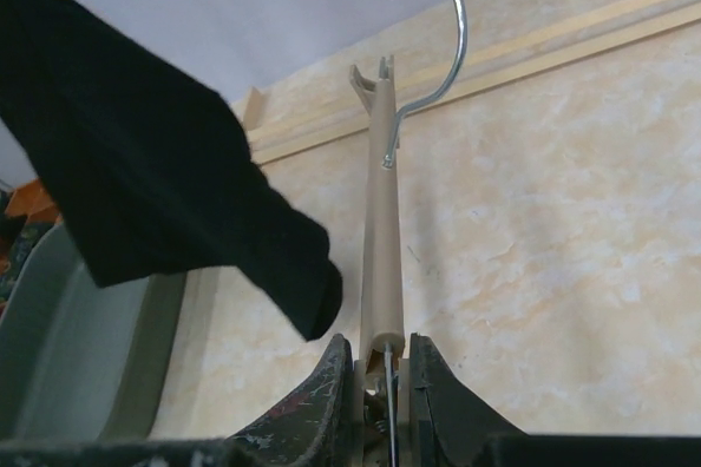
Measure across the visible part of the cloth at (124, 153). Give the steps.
Actual size ≈ 11.1 cm
Opposite edges: (58, 205), (207, 89)
Size in the image = √((207 − 58)² + (205 − 89)²) = 189 px
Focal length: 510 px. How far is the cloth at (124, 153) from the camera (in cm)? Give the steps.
Depth = focal length × actual size ÷ size in the image = 510 × 11.1 ÷ 189 = 30.0 cm
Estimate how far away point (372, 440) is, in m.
0.127
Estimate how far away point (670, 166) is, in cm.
39.2
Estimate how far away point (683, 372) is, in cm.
32.0
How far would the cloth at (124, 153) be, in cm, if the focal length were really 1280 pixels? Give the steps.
Depth = focal length × actual size ÷ size in the image = 1280 × 11.1 ÷ 189 = 75.2 cm
